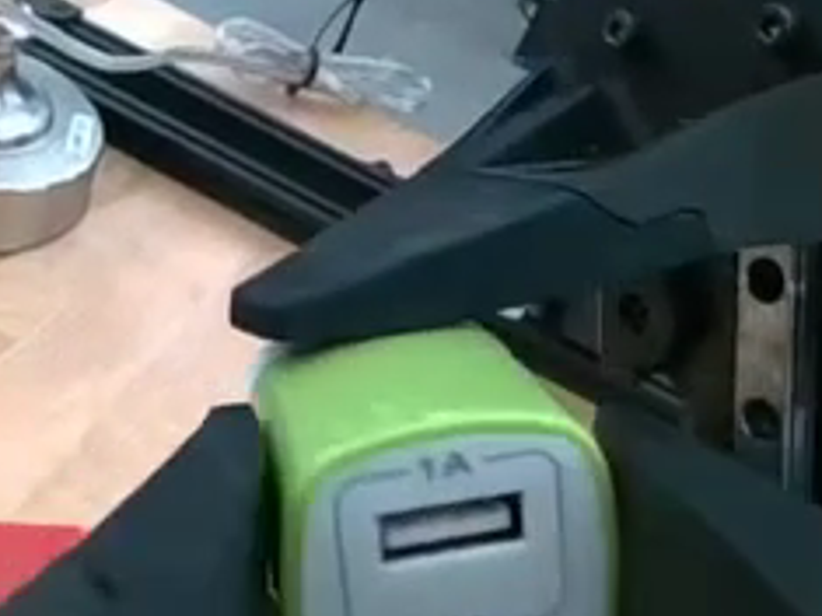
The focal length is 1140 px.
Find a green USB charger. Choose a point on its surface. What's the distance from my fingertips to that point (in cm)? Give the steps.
Where the fingertips would meet: at (429, 448), depth ≈ 11.0 cm
Green USB charger: at (442, 481), depth ≈ 8.9 cm
Ahead = object depth - fingertip depth = 8.9 - 11.0 = -2.1 cm
Right of the fingertips ≈ -0.1 cm
Down from the fingertips ≈ -0.1 cm
Total distance = √(ahead² + right² + down²) = √((-2.1)² + (-0.1)² + (-0.1)²) = 2.1 cm
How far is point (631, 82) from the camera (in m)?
0.154
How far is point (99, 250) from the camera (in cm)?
49.7
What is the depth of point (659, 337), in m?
0.169
